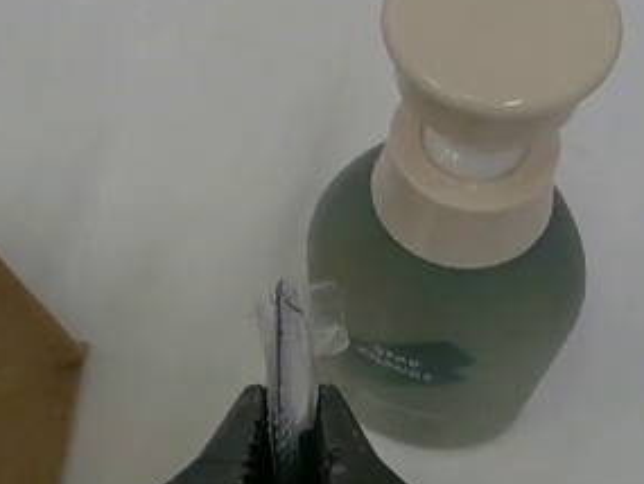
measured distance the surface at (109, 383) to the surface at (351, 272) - 152 mm
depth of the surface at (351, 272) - 246 mm
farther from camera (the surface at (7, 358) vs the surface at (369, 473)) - the surface at (7, 358)
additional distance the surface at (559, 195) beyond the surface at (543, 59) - 65 mm
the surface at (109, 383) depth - 355 mm
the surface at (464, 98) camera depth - 169 mm
